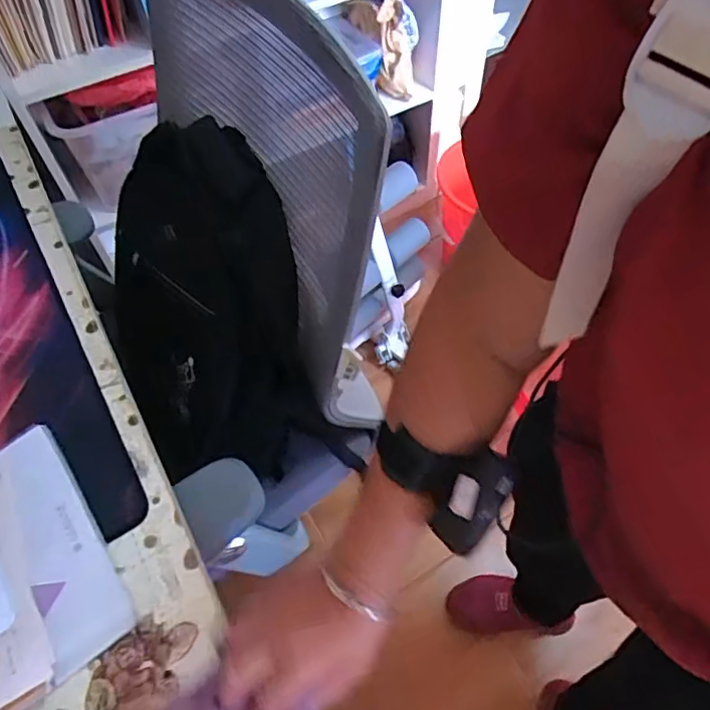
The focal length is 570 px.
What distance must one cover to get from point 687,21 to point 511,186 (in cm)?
11.3

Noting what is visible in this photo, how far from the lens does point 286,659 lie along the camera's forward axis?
409mm

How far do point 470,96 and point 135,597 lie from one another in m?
2.005

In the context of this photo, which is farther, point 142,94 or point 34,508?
point 142,94

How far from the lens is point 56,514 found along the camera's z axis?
51.1 cm

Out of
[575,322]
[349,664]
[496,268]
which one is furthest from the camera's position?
[349,664]

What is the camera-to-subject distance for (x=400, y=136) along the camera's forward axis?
1.645 m

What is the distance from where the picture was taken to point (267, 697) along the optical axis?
15.89 inches

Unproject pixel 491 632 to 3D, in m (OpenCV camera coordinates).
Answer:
(0.253, 0.505, 1.097)

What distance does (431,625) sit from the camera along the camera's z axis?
42.91 inches

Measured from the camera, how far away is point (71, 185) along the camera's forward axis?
3.593 ft

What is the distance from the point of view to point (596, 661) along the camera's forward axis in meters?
1.075

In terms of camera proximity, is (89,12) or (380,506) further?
(89,12)

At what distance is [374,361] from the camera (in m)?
1.498

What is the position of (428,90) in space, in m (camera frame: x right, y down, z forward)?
(0.204, -0.736, 1.516)

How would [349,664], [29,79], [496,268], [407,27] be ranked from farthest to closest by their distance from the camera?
[407,27] > [29,79] > [349,664] > [496,268]

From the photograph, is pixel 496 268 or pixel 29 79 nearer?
pixel 496 268

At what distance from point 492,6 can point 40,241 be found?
5.081ft

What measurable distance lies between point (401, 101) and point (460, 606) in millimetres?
1182

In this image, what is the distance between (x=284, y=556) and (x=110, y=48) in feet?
3.023

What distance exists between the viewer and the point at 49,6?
900 millimetres

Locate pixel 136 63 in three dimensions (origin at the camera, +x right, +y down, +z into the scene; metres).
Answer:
(-0.398, -0.533, 0.994)

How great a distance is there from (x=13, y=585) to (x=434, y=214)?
1483 millimetres
